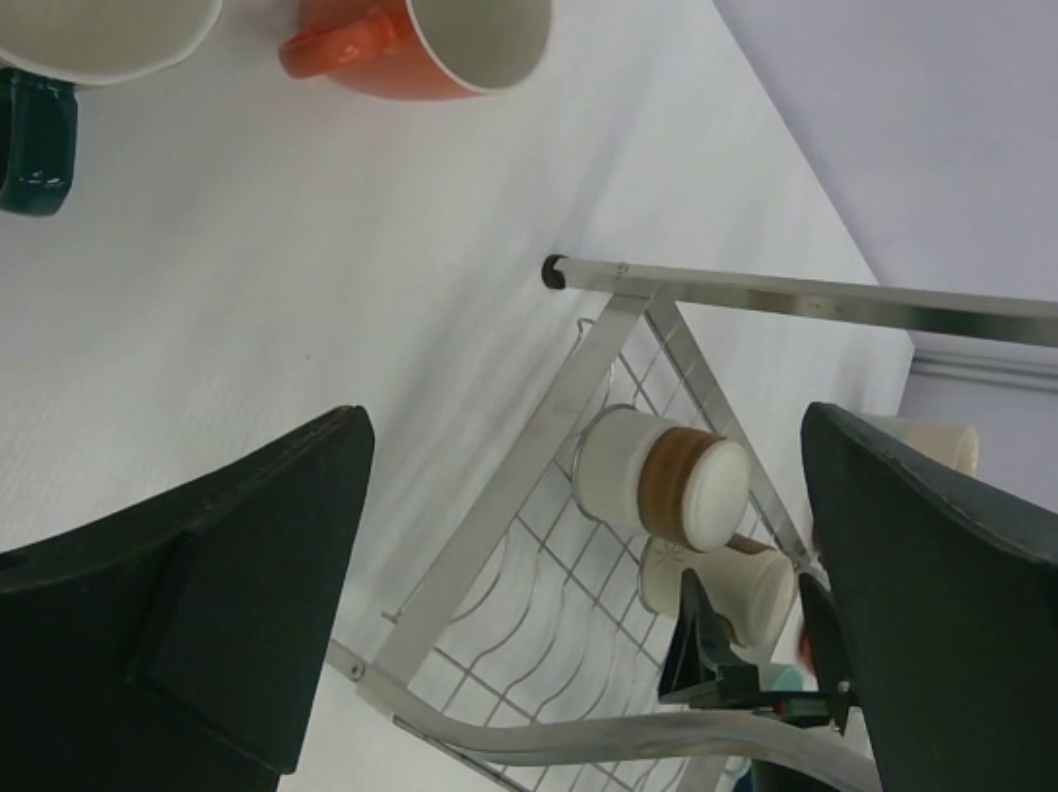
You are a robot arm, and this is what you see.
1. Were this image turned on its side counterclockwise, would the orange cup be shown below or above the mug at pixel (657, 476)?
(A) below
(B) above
A
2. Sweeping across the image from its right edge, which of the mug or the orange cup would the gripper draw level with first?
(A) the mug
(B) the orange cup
A
